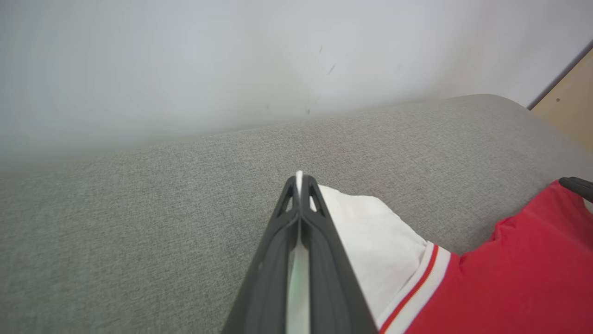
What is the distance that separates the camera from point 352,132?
297 millimetres

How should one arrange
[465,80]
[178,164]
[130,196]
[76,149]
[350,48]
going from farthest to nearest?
[465,80]
[350,48]
[76,149]
[178,164]
[130,196]

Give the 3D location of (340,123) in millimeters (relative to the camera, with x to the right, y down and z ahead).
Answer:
(63, -48, 309)

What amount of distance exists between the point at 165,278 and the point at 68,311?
5.1 centimetres

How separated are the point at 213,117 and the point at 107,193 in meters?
0.214

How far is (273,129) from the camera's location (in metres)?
0.276

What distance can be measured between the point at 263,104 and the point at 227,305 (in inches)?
12.45

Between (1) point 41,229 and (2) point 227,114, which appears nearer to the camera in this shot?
(1) point 41,229

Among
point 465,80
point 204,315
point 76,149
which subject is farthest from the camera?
point 465,80

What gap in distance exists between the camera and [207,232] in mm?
162

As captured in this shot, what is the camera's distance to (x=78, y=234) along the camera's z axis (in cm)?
14.7

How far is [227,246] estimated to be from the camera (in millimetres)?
157

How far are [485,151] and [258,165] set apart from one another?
0.329 m

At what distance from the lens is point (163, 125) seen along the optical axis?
1.106 feet

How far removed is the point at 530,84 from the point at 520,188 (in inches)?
37.07

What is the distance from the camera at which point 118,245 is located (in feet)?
0.480

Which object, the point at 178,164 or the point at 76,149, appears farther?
the point at 76,149

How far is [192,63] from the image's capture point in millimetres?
296

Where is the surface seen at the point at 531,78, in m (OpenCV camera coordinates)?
(0.905, -0.307, 0.808)

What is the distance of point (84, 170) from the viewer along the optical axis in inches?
7.55

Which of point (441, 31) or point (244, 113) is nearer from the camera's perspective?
point (244, 113)

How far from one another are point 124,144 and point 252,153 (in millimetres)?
227

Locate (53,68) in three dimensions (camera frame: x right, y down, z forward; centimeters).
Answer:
(-26.2, -9.8, 23.4)
